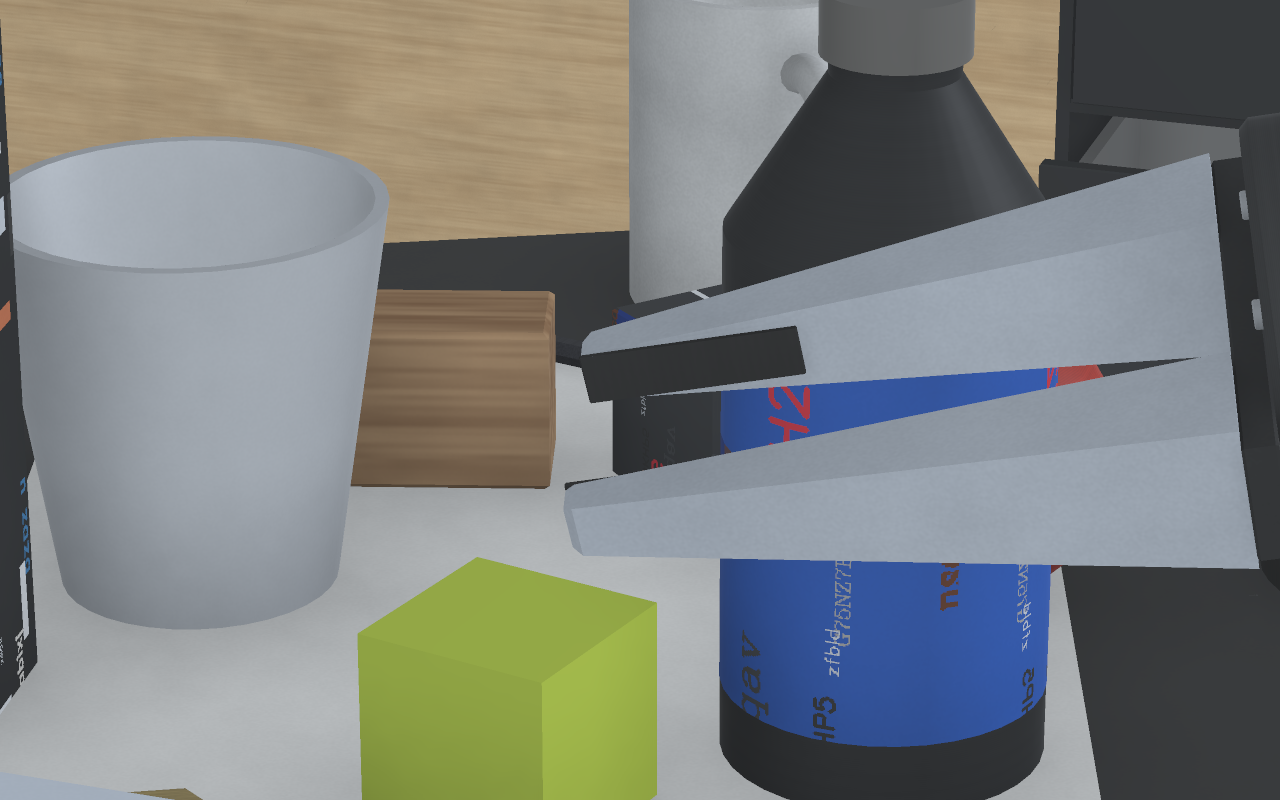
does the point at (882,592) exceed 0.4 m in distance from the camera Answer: yes
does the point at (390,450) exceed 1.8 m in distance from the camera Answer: no
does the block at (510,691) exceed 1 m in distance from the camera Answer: no
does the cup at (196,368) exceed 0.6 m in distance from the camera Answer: yes
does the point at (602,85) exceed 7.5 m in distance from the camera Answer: no
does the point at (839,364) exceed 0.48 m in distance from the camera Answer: yes
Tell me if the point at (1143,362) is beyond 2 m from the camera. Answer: no
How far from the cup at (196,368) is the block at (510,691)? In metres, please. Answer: ~0.124 m
